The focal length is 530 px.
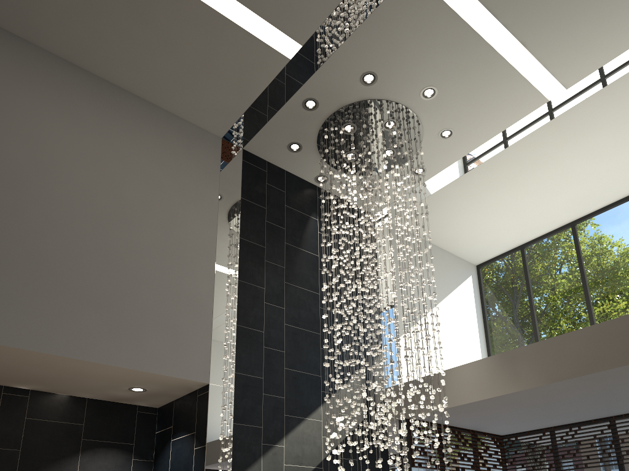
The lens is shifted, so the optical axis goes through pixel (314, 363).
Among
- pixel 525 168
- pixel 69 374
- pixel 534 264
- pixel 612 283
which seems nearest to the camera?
pixel 69 374

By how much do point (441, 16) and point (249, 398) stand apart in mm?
4202

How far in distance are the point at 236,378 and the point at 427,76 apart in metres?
3.83

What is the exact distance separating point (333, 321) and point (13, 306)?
368 cm

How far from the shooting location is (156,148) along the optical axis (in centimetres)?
583

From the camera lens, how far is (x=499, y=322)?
9.04 metres

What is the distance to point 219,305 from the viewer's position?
5819 millimetres

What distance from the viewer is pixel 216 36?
5.18m

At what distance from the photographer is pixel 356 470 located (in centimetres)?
646

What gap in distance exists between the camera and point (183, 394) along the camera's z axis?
585 cm

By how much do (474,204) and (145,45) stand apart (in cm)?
487

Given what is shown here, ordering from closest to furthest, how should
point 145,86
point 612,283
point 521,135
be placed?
1. point 145,86
2. point 521,135
3. point 612,283

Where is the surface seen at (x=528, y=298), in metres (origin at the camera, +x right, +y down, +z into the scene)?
(3.50, -1.04, 8.65)

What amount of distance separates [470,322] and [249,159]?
180 inches

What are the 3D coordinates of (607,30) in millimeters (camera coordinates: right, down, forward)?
(2864, -3256, 5183)

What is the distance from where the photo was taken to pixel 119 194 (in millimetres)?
5395

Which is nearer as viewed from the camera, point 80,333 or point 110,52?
point 80,333

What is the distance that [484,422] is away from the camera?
7.55m

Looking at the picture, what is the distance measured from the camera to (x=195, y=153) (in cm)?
616

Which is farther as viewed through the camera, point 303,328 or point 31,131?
point 303,328

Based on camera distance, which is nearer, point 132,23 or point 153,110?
point 132,23

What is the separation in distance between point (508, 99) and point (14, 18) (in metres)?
5.12

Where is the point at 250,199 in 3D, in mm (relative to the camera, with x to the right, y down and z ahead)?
(-783, -2010, 6524)
